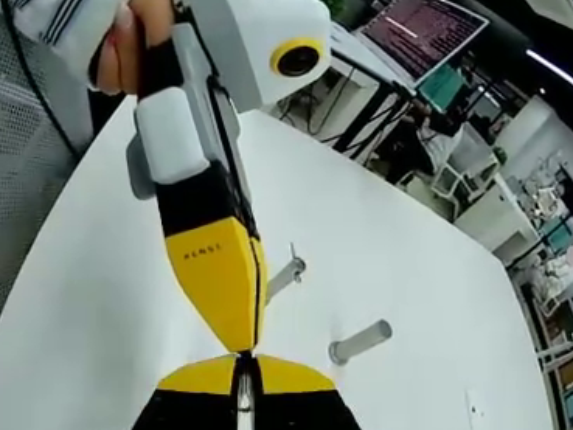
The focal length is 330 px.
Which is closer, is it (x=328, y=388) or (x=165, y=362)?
(x=328, y=388)

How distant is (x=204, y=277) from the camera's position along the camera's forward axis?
4.18 inches

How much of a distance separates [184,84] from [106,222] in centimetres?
19.1

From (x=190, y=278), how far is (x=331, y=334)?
252mm

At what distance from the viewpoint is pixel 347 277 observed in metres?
0.398

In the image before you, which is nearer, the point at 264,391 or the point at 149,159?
the point at 264,391

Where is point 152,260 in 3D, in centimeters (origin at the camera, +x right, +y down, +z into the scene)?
(-11.1, 3.8, 25.7)

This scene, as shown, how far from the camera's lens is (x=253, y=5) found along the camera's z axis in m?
0.122

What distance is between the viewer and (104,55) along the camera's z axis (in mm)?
134

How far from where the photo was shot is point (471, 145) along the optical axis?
262.3 centimetres

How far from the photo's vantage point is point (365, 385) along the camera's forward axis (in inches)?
11.94

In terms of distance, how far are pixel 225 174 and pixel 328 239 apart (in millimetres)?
319

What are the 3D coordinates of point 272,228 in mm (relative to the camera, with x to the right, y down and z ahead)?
(-16, 16, 373)

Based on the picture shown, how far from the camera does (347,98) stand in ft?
6.767

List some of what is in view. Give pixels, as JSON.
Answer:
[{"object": "thin cotter pin", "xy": [243, 385]}]

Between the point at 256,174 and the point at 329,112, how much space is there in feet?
6.222

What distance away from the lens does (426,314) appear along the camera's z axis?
0.456 metres

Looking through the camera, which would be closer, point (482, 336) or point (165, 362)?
point (165, 362)
